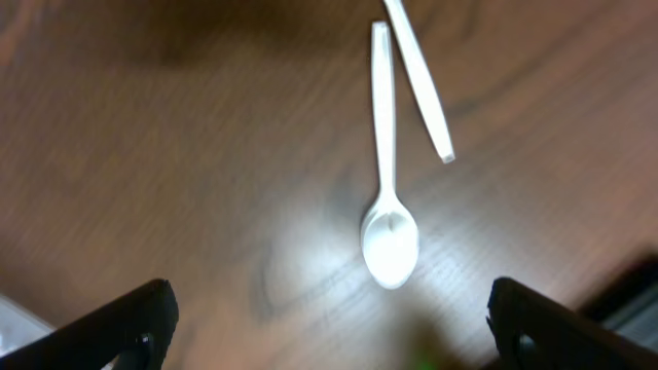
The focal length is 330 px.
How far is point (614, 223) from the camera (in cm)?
22.6
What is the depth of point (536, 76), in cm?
20.0
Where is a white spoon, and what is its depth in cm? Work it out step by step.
Location: (389, 229)
Edges: (389, 30), (389, 288)
Size in the image = 288 - 30 = 258 px
True size ~ 16.7 cm
Distance from the camera = focal length * true size / size in the image = 330 * 16.7 / 258 = 21.4 cm
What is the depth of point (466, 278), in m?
0.234
